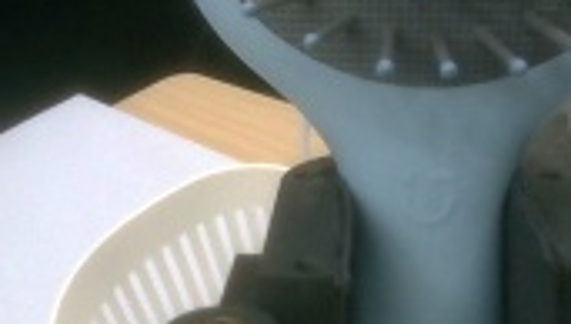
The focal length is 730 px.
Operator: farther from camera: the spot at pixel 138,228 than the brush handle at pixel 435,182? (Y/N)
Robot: Y
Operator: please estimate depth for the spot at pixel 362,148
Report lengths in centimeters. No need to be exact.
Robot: 9 centimeters
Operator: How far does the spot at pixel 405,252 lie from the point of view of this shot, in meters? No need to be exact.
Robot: 0.09 meters
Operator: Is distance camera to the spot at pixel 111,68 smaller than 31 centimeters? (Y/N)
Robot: N
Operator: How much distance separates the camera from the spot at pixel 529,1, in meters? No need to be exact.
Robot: 0.08 meters
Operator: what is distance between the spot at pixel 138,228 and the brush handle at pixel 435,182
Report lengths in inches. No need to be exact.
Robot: 8 inches
